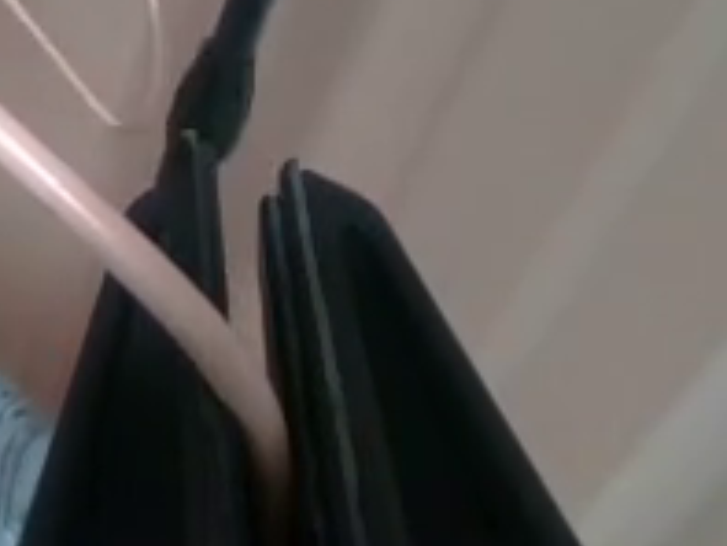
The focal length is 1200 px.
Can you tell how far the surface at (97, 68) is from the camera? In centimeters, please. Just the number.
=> 83.8
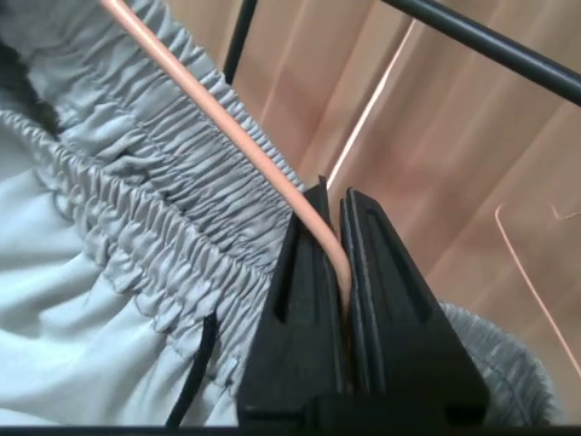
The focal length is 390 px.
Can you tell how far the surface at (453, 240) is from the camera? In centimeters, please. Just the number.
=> 68.4
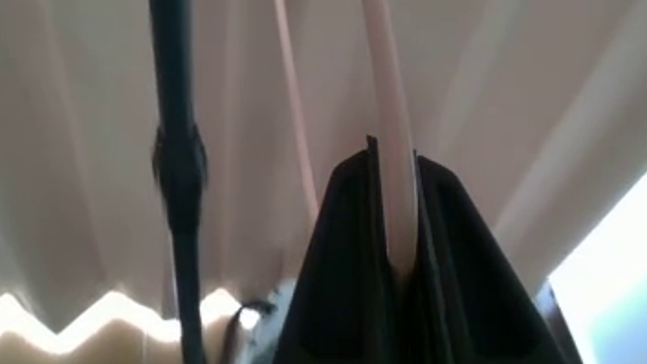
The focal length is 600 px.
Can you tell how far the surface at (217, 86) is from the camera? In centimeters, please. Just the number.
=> 72.5
